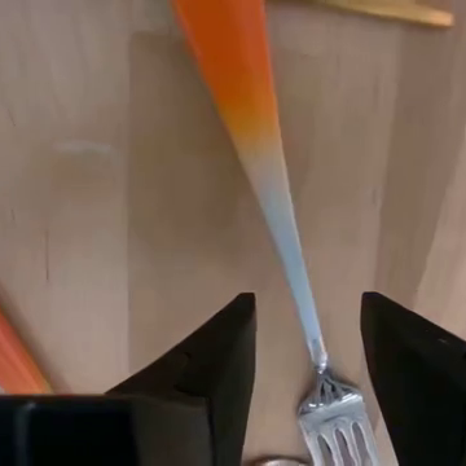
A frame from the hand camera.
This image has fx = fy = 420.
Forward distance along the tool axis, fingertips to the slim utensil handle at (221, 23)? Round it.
Projected onto the approach axis, the distance from the fingertips to the slim utensil handle at (221, 23) comes to 1 cm.

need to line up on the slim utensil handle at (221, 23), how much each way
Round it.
The gripper is lined up with the slim utensil handle at (221, 23) once it moves 2 cm left and 7 cm up.

